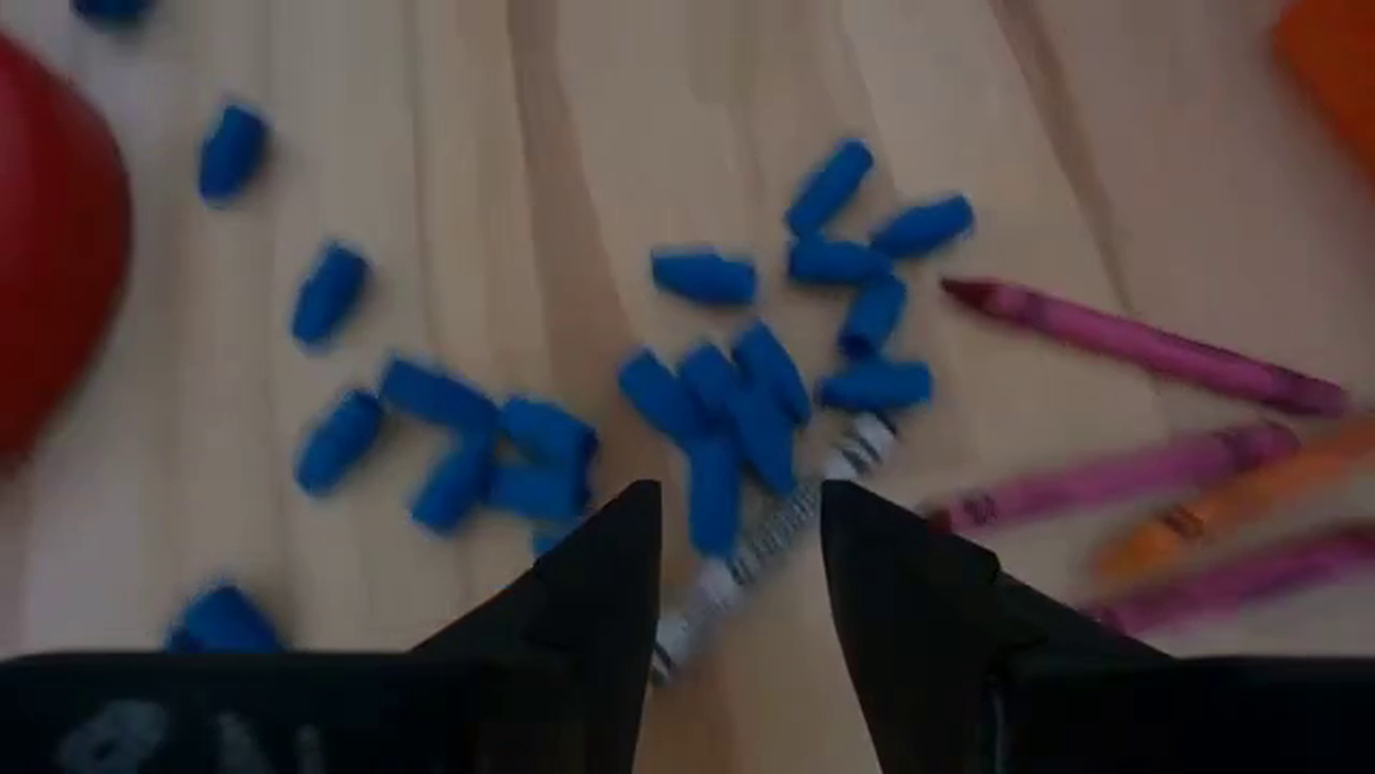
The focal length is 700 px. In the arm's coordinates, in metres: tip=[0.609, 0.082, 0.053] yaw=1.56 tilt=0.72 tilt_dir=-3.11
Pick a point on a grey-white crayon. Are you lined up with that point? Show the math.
Grey-white crayon: at (763, 555)
Spot straight below the gripper: (748, 552)
Gap right in the image ≈ 0.004 m
Gap up in the image ≈ 0.000 m
Image right, in the arm's axes = (cos(yaw), sin(yaw)) = (cos(1.56), sin(1.56)) = (0.011, 1.000)
Image up, in the arm's axes = (-sin(yaw), cos(yaw)) = (-1.000, 0.011)
Move = gap right · image right + gap up · image up = 0.004 · (0.011, 1.000) + 0.000 · (-1.000, 0.011) = (0.000, 0.004) m
New position = tip + move = (0.609, 0.082) + (0.000, 0.004) = (0.609, 0.086) m
Distance to move = √(0.000² + 0.004²) = 0.004 m
Lined up (within 0.02 m)? 0.004 < 0.02, so yes
